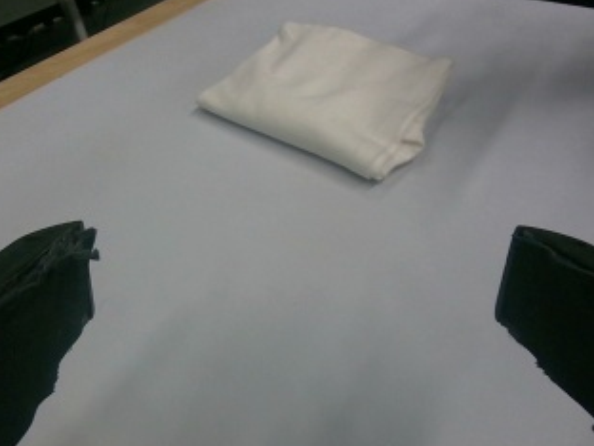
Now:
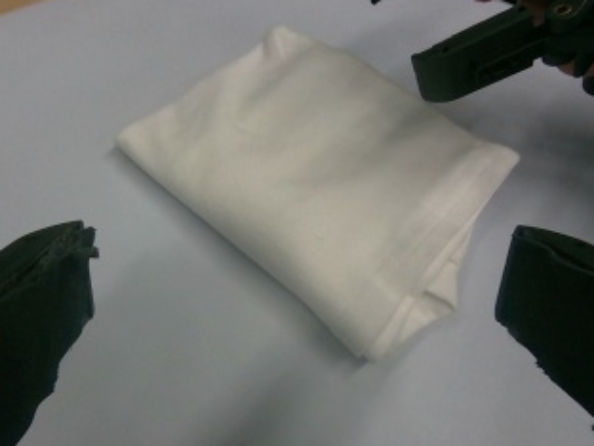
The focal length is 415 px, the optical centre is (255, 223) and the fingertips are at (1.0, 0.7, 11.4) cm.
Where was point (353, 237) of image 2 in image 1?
[353, 117]
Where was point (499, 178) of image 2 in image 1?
[441, 74]
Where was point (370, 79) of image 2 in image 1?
[351, 38]
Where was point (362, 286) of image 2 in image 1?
[363, 140]
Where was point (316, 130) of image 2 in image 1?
[323, 70]
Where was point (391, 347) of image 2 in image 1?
[386, 168]
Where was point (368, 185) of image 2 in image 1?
[360, 91]
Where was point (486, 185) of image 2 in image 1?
[434, 80]
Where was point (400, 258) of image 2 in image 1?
[385, 124]
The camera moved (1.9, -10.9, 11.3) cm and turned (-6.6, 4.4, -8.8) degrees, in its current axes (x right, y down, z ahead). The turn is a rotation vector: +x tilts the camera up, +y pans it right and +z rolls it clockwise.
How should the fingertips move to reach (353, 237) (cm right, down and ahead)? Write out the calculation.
In image 1: (353, 117)
Lens distortion: small
Corrected for the turn = (353, 117) rotated by (6.6, -4.4, 8.8) degrees = (342, 81)
Parallax in y = 81 - 237 = -156 px
Pixels from centre = 81 - 223 = -142 px
Depth = (focal length * move down - pixels from centre * move ahead) / parallax = (415 * (-10.9) - (-142) * 11.3) / (-156) = (-4523.5 - (-1604.6)) / (-156) = -2918.9 / (-156) = 18.7 cm
Right of the camera = (x - centre x) * depth / focal length = (353 - 255) * 18.7 / 415 = 4.4 cm
Down from the camera = (y - centre y) * depth / focal length = (237 - 223) * 18.7 / 415 = 0.6 cm
Offset = (right, down, depth) - fingertips = (4.4, 0.6, 18.7) - (1.0, 0.7, 11.4) = (3.4, -0.1, 7.3) cm
Between the fingers? no
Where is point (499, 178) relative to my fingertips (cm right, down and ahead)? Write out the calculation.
In image 1: (441, 74)
Lens distortion: small
Corrected for the turn = (441, 74) rotated by (6.6, -4.4, 8.8) degrees = (436, 53)
Parallax in y = 53 - 178 = -125 px
Pixels from centre = 53 - 223 = -170 px
Depth = (focal length * move down - pixels from centre * move ahead) / parallax = (415 * (-10.9) - (-170) * 11.3) / (-125) = (-4523.5 - (-1921)) / (-125) = -2602.5 / (-125) = 20.8 cm
Right of the camera: about 12.4 cm
Down from the camera: about -2.3 cm
Offset = (right, down, depth) - fingertips = (12.4, -2.3, 20.8) - (1.0, 0.7, 11.4) = (11.4, -3.0, 9.4) cm
Between the fingers? no
